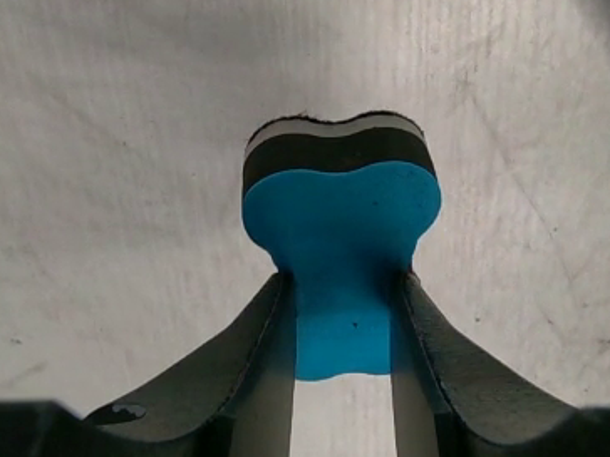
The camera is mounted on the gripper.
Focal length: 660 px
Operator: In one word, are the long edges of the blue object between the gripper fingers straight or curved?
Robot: Curved
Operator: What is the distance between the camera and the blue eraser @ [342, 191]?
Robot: About 13 cm
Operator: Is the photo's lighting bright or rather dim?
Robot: Rather dim
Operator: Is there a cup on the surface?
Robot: No, there isn't.
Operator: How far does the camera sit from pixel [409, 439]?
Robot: About 10 cm
